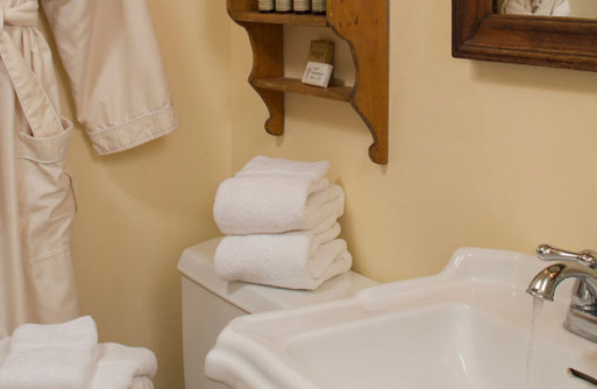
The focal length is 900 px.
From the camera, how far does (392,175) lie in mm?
1691

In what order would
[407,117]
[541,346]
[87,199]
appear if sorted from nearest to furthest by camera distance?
1. [541,346]
2. [407,117]
3. [87,199]

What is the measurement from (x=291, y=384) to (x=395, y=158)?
26.2 inches

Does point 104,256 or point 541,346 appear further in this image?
point 104,256

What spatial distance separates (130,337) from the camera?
2047 mm

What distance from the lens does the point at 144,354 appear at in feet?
5.12

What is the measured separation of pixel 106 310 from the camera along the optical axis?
6.55 ft

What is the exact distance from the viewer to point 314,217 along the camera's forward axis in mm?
1660

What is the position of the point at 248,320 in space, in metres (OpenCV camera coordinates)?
(-0.07, 0.18, 1.29)

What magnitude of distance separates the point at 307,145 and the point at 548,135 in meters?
0.64

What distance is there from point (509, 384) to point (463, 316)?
0.13 metres

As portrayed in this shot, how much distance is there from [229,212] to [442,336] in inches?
18.5

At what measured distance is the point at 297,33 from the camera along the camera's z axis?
1871 mm

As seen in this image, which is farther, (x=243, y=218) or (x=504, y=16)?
(x=243, y=218)

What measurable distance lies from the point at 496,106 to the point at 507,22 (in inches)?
5.9

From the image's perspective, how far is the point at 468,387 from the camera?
137 centimetres

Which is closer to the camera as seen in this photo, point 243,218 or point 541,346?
point 541,346

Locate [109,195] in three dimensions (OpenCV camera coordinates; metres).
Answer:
(-0.41, 0.00, 1.95)

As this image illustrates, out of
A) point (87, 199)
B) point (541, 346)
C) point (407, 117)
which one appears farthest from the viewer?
point (87, 199)

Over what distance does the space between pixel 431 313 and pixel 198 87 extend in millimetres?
881

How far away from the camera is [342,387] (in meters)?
1.30

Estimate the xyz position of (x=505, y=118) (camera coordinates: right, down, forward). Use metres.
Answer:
(0.34, -0.12, 1.44)

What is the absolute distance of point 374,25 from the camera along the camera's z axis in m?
1.61
